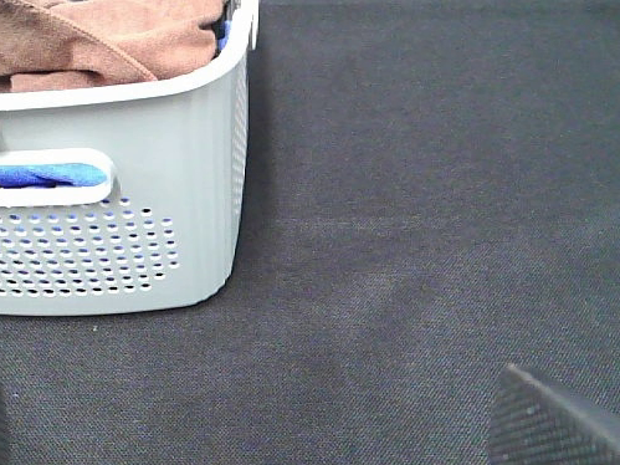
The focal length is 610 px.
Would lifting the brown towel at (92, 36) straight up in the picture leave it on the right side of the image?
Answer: no
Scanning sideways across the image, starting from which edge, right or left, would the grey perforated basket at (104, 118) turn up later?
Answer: right
